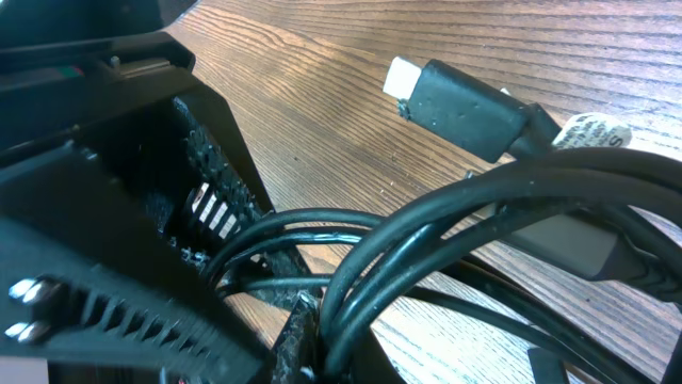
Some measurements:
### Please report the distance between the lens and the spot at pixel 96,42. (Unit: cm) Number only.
9.3

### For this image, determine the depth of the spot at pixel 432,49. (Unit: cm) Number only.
25.0

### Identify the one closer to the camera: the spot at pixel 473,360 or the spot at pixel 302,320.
spot at pixel 302,320

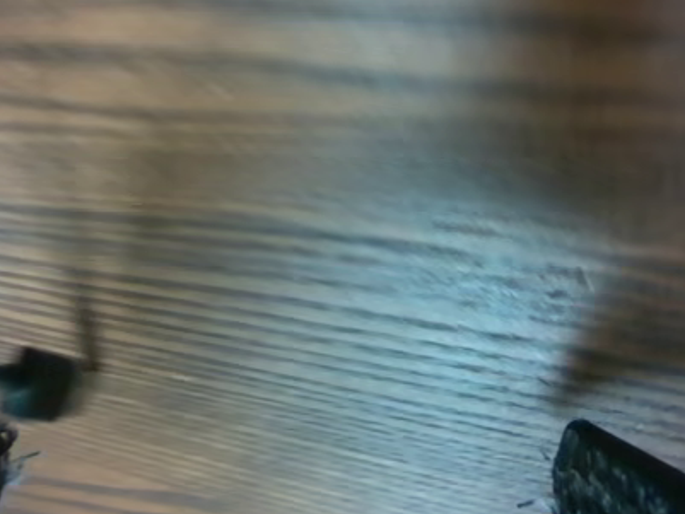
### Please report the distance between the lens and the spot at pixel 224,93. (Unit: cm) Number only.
9.0

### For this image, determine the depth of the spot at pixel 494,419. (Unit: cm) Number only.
11.3

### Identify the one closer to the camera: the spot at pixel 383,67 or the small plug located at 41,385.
spot at pixel 383,67

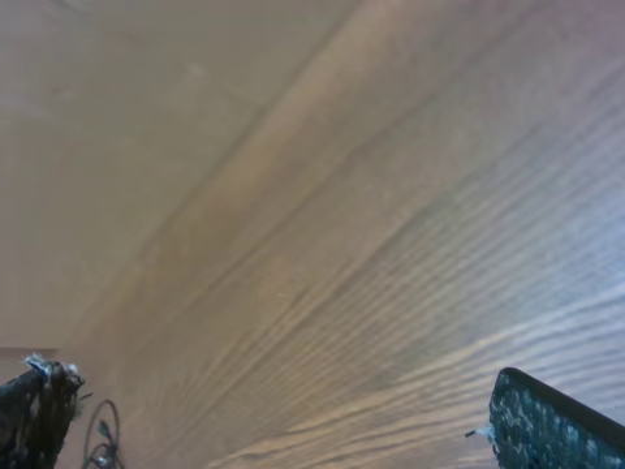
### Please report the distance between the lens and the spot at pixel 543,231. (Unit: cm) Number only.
30.4

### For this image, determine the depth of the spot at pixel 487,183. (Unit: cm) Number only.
33.9

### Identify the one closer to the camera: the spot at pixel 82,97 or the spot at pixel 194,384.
spot at pixel 82,97

